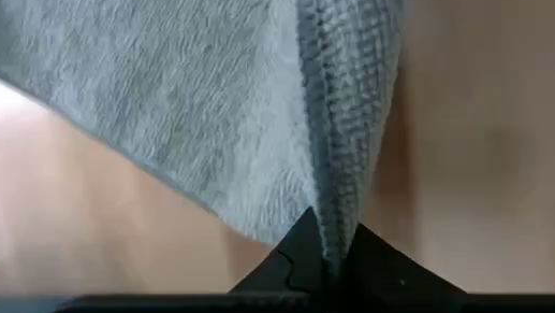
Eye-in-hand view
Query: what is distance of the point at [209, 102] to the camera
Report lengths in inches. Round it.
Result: 6 inches.
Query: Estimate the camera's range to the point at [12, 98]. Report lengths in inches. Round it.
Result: 7 inches.
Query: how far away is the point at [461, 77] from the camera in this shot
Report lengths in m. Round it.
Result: 0.13 metres.
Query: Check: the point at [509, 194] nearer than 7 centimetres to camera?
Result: No.
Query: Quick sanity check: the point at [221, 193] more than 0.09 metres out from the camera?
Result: Yes.
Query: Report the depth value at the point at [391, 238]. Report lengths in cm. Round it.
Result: 15 centimetres.
